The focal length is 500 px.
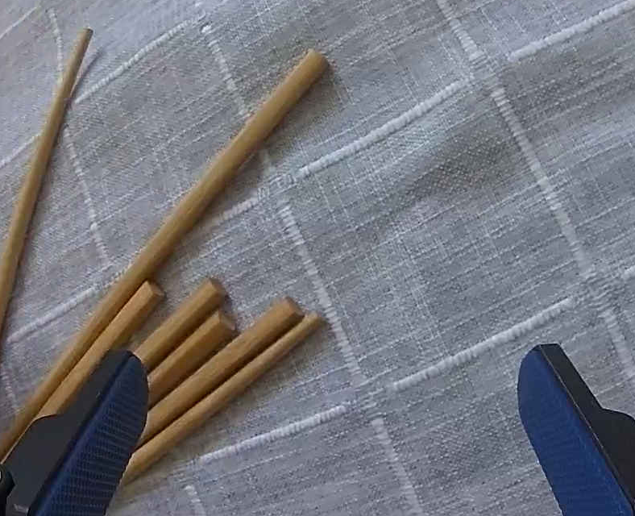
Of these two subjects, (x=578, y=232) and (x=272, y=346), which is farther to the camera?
(x=272, y=346)

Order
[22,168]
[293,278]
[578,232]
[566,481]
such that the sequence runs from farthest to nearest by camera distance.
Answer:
[22,168]
[293,278]
[578,232]
[566,481]

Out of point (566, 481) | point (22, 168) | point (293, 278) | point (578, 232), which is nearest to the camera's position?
point (566, 481)

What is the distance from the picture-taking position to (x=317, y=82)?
146 millimetres

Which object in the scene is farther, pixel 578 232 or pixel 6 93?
pixel 6 93

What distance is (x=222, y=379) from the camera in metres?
0.154

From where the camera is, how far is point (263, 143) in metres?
0.151

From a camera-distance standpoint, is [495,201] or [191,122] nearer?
[495,201]

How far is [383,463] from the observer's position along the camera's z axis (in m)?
0.140

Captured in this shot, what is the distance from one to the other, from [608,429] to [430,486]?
6.6 centimetres

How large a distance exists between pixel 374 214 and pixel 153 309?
7.2cm

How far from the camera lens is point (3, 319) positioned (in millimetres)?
187

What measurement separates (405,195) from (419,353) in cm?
3.9

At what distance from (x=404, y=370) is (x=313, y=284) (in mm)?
32

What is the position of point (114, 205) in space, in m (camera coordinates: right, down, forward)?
(-0.064, -0.015, 0.169)

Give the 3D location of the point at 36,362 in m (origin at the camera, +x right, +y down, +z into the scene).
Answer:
(-0.099, 0.040, 0.181)

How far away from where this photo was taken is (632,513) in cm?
6.4

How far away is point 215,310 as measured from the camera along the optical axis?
0.155 m

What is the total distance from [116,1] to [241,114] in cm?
7.2

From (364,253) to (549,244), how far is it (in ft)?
0.150

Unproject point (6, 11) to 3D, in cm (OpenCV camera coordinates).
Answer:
(-13.4, -9.9, 19.6)

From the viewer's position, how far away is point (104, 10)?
17.5 cm

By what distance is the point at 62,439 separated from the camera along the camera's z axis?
8.3 centimetres
